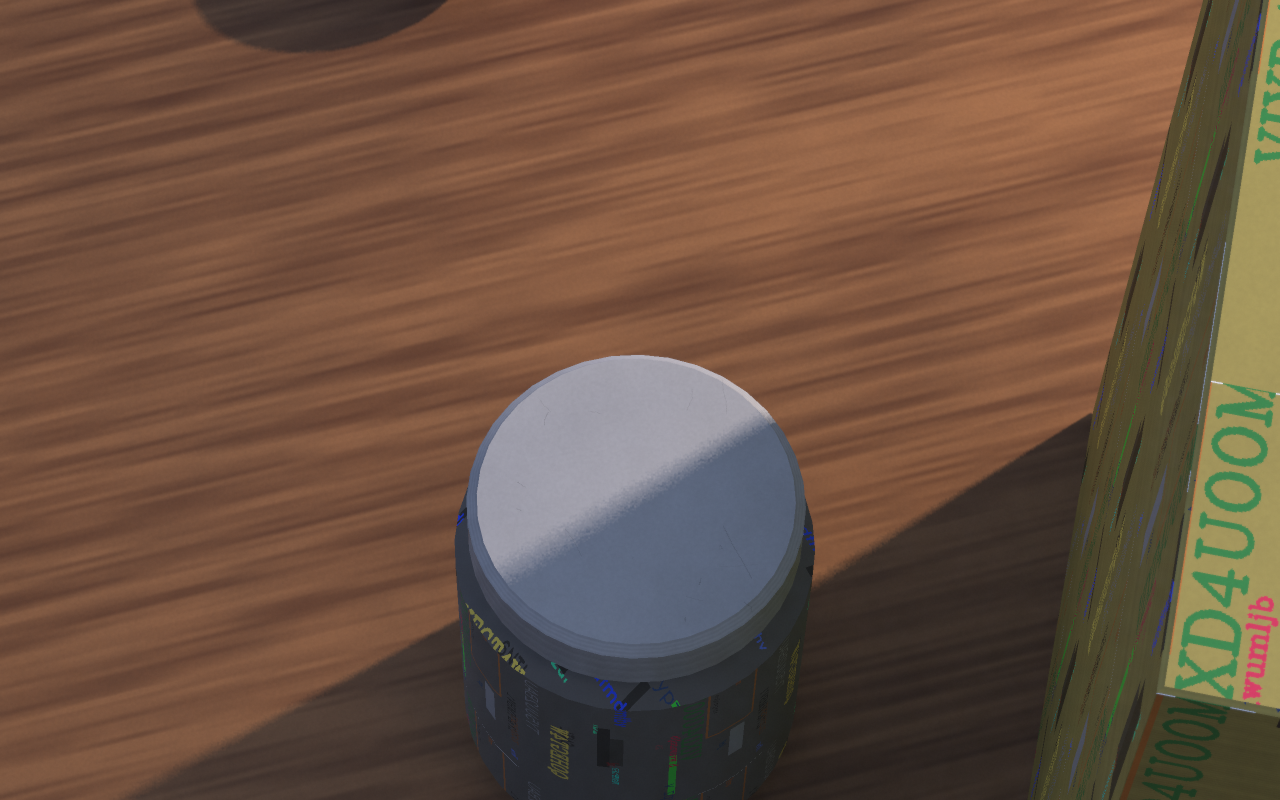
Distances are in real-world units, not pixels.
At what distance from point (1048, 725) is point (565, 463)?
0.380 ft

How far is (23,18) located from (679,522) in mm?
251

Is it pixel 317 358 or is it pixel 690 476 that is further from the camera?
pixel 317 358

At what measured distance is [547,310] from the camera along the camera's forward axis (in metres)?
0.802

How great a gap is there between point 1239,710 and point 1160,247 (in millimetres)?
208

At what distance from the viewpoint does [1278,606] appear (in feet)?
1.458

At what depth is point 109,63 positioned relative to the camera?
83.1 cm

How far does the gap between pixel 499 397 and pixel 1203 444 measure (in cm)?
35.1

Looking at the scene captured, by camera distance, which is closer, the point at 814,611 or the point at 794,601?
the point at 794,601

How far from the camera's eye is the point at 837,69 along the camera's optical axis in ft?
2.735

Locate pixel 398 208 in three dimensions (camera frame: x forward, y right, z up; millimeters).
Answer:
(814, -55, 43)

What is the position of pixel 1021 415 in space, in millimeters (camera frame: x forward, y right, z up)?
(791, 84, -3)

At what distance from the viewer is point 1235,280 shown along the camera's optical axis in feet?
1.531

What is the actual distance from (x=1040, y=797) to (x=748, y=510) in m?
0.082

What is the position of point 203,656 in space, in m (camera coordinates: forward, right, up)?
(0.760, -0.093, -0.054)

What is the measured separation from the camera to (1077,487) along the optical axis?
78.3 cm

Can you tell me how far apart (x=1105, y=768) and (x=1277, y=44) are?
4.16 inches

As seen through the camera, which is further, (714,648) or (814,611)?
(814,611)

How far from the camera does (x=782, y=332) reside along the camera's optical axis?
2.625ft

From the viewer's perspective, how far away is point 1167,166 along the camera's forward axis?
666 mm

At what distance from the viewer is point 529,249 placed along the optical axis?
0.809 m
